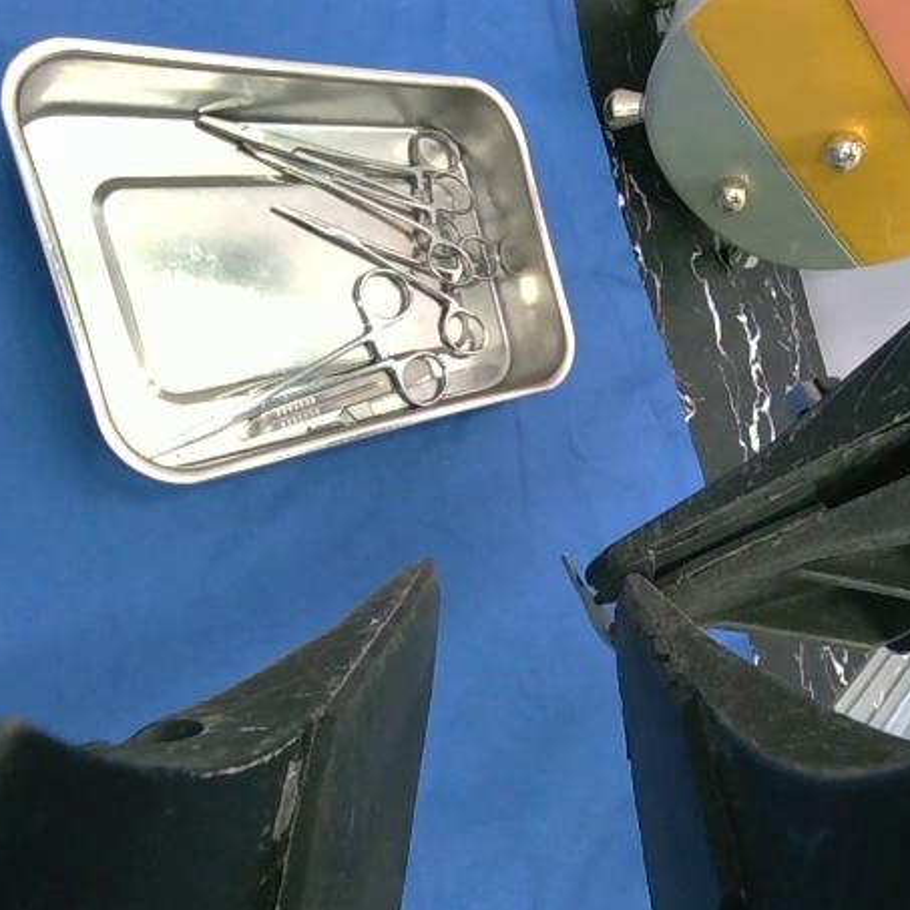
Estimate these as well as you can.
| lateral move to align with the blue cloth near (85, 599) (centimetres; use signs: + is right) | -16.7 |
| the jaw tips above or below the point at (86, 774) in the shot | above |
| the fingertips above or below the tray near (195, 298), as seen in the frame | below |
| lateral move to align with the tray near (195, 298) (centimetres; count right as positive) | -14.2 |
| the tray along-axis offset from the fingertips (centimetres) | 19.3 |
